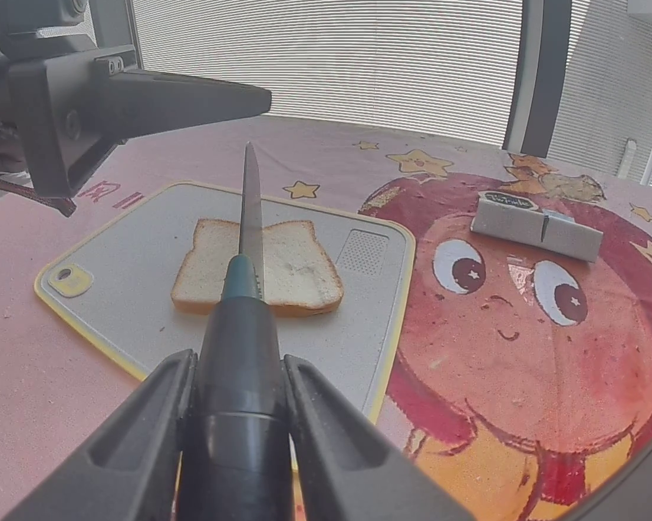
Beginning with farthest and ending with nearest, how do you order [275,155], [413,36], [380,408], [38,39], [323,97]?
[323,97], [413,36], [275,155], [380,408], [38,39]

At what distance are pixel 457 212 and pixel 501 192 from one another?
8.3 centimetres

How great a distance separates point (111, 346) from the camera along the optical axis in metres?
0.15

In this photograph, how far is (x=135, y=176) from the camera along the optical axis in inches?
12.70

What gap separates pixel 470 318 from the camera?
19.8cm

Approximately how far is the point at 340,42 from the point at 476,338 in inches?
34.63

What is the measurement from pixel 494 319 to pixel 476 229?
0.09 m

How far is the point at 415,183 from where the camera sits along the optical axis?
1.103ft

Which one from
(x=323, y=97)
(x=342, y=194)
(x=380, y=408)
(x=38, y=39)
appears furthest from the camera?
(x=323, y=97)

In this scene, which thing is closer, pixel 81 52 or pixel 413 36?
pixel 81 52

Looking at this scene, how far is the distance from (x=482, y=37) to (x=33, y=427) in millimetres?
1007

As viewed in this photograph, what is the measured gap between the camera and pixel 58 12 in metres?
0.06

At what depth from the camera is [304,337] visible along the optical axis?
0.17 metres

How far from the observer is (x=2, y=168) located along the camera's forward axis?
3.52 inches

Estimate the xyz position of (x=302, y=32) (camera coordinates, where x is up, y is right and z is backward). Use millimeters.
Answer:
(677, -36, -772)

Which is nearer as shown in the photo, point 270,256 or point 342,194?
point 270,256

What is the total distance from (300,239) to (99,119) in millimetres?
149

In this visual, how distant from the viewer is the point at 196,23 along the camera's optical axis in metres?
0.83

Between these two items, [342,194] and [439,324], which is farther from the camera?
[342,194]

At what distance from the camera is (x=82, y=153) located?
86 mm

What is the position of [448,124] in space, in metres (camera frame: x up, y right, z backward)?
(0.365, 0.363, -0.821)

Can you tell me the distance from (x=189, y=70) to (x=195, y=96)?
1.18m

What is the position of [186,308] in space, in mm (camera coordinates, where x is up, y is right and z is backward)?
(-32, -82, -174)
